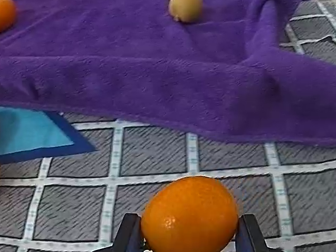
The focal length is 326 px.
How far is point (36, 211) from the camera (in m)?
0.15
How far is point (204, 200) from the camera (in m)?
0.11
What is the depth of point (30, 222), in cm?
14.9
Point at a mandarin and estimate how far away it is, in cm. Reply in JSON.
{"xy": [188, 220], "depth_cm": 10.4}
